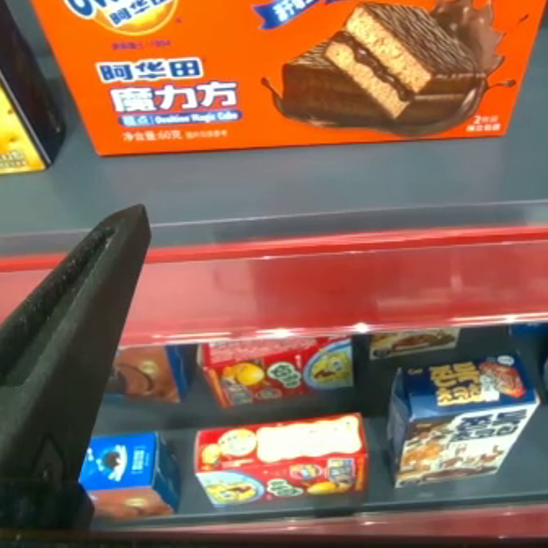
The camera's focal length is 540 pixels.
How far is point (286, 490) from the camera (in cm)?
49.5
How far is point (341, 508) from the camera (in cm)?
50.4
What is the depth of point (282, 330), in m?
0.21
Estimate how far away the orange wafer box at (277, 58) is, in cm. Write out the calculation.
Actual size ~ 17.4 cm
Edges: (57, 58), (527, 58)
Apparent size = 527 - 57 = 470 px
Distance = focal length * actual size / apparent size = 540 * 17.4 / 470 = 20.0 cm
